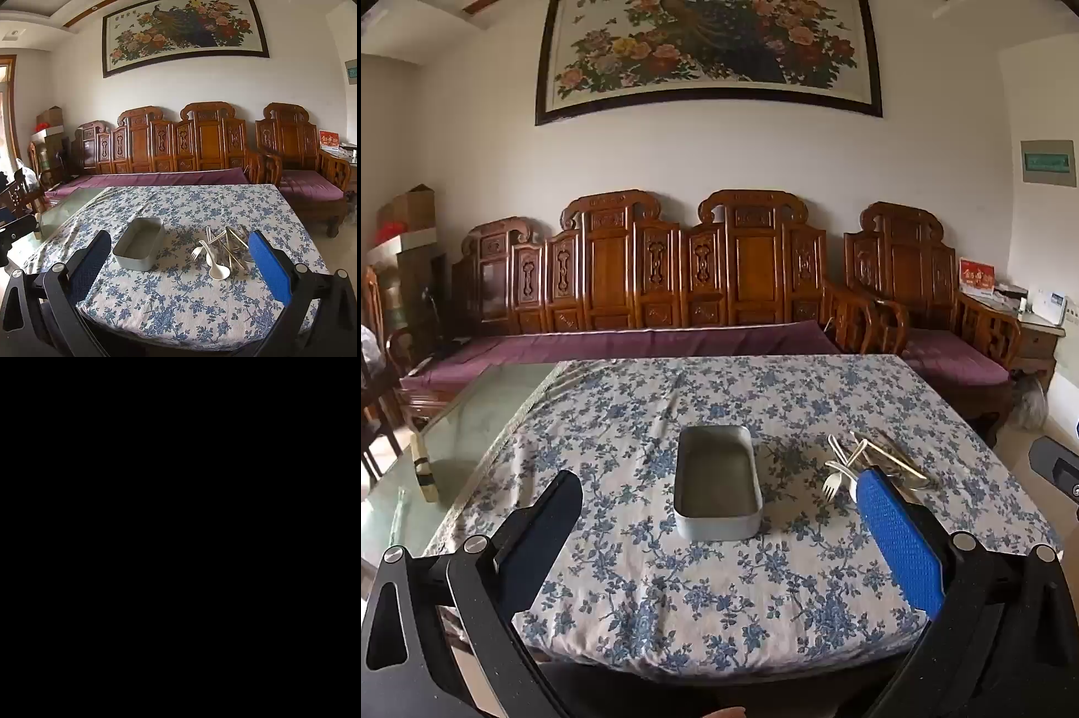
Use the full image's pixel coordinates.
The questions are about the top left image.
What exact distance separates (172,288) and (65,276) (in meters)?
0.391

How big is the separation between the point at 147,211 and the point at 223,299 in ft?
1.731

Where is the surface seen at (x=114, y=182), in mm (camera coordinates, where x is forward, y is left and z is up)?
(1539, 610, -29)

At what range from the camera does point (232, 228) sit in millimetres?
582

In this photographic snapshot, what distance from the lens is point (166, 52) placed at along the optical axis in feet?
4.535

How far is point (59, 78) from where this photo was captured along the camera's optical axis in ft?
5.543

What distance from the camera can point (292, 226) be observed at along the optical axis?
0.524m

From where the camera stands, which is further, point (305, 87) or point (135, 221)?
point (305, 87)

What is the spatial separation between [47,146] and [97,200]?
1.461 meters

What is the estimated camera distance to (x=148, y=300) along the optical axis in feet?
1.100

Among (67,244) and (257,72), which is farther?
(257,72)

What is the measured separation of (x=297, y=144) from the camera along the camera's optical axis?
4.354ft

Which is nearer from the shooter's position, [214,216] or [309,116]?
[214,216]

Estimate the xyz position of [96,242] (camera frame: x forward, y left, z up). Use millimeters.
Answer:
(91, 51, -39)

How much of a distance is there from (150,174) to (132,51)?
140.4cm

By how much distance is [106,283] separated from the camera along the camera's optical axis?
38.1 centimetres

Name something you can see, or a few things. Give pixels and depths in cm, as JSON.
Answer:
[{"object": "empty tin", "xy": [138, 248], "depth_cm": 52.7}]

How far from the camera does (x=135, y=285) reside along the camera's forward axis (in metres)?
0.381
